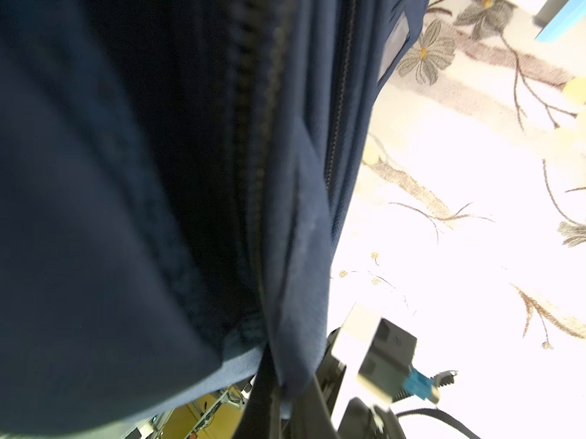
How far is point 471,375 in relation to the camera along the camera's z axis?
552mm

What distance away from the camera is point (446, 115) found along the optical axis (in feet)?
1.63

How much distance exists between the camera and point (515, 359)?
0.51m

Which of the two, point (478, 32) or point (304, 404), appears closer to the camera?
point (304, 404)

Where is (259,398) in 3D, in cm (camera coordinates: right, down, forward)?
(-0.9, 4.6, 6.7)

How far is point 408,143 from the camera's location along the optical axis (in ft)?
1.76

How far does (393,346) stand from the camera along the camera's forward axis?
15.8 centimetres

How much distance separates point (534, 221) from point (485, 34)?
0.33 metres

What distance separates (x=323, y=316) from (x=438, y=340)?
0.63 metres

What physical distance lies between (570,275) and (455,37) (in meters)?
0.45

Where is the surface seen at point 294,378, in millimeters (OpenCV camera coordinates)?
(0, 44, 73)

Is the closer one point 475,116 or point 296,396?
point 296,396

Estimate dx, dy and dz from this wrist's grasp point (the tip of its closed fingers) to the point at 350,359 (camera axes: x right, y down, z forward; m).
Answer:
(0.038, 0.033, 0.060)

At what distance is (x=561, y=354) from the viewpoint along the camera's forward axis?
0.47 metres

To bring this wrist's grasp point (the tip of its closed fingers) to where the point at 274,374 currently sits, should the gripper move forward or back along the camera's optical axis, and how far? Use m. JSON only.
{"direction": "back", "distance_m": 0.020}

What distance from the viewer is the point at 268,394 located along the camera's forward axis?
68 mm

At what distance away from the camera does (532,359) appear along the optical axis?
0.49 m

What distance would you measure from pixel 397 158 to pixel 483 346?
41.5 cm

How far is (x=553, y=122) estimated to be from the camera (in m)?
0.43

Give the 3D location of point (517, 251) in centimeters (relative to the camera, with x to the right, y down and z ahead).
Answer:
(42.3, 5.6, 47.8)

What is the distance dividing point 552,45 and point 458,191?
25.1 centimetres

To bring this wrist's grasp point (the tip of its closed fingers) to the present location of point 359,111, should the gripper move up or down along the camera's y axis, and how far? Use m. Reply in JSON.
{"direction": "up", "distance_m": 0.082}

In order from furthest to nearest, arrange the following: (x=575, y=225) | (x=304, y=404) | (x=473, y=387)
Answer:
(x=473, y=387) > (x=575, y=225) > (x=304, y=404)

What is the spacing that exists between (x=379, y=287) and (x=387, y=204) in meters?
0.20

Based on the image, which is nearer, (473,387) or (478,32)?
(478,32)

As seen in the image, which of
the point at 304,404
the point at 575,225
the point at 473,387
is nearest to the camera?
the point at 304,404

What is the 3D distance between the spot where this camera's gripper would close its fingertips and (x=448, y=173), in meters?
0.54
